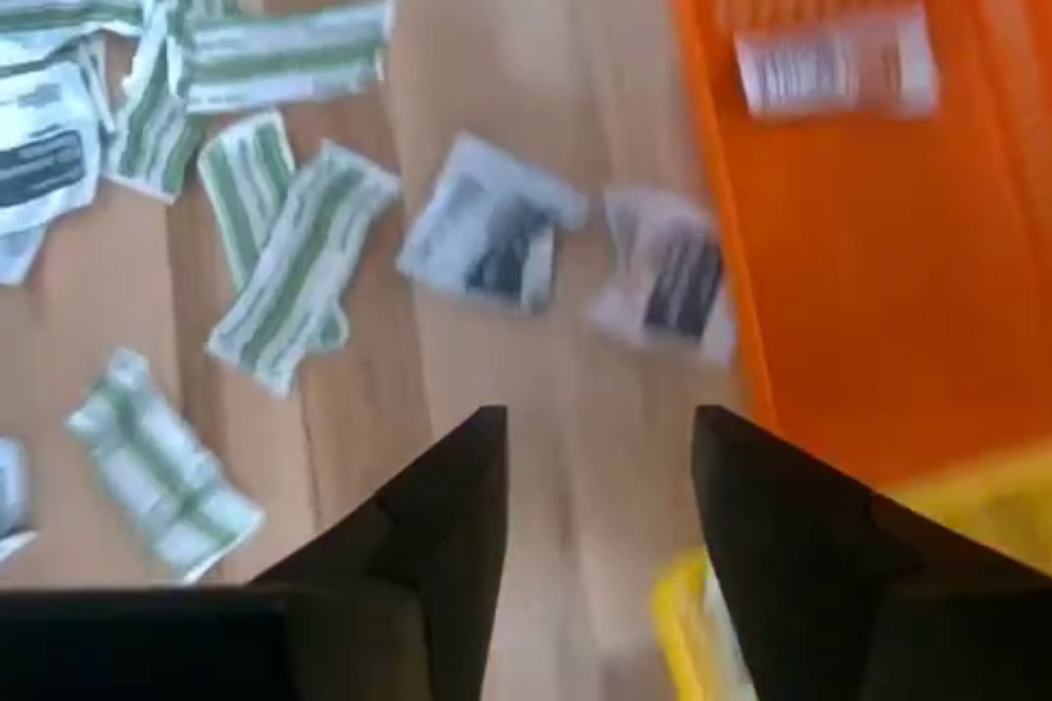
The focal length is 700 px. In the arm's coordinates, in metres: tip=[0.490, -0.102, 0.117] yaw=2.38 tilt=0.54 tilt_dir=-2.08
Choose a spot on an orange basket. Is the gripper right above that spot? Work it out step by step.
Orange basket: at (975, 249)
Going straight down, the gripper lands at: (629, 426)
Error right in the image: about 0.107 m
Error up in the image: about 0.054 m
Image right, in the arm's axes = (cos(yaw), sin(yaw)) = (cos(2.38), sin(2.38)) = (-0.724, 0.690)
Image up, in the arm's axes = (-sin(yaw), cos(yaw)) = (-0.690, -0.724)
Move = error right * image right + error up * image up = 0.107 * (-0.724, 0.690) + 0.054 * (-0.690, -0.724) = (-0.115, 0.035) m
New position = tip + move = (0.490, -0.102) + (-0.115, 0.035) = (0.375, -0.067) m
Length of the move = sqrt((-0.115)^2 + 0.035^2) = 0.120 m
Lined up (within 0.02 m)? 0.120 >= 0.02, so no
